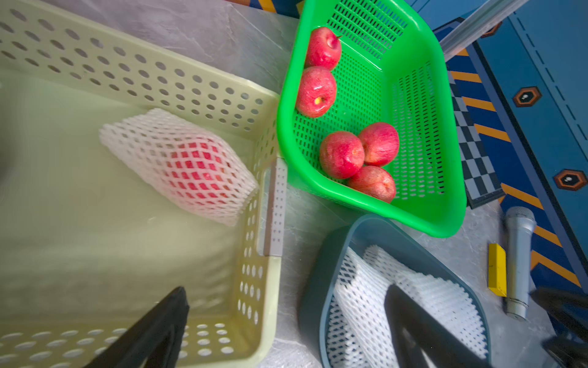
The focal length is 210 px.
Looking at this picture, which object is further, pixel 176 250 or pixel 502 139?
pixel 502 139

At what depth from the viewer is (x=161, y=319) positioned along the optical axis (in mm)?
74

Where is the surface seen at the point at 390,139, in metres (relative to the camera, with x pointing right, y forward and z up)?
(0.145, 0.288, 0.055)

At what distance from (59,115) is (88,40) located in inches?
3.18

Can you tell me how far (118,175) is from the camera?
200 mm

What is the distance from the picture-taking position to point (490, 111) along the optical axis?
1.796 feet

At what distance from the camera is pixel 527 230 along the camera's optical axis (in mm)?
442

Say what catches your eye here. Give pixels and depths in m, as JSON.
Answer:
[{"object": "yellow block", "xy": [497, 268], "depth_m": 0.399}, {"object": "grey cylinder", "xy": [518, 258], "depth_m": 0.418}]

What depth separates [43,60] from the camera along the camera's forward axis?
176 mm

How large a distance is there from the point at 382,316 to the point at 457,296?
12.6cm

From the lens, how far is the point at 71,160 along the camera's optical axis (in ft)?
0.62

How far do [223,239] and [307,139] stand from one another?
0.578 feet

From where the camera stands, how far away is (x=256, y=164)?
241mm

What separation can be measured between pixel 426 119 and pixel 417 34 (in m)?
0.17

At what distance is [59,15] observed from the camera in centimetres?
14.5

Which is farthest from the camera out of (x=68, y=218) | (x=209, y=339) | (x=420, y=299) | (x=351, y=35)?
(x=351, y=35)

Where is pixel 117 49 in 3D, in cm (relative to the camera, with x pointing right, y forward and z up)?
(-13.7, 16.6, 9.9)

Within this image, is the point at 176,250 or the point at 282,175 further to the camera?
the point at 176,250
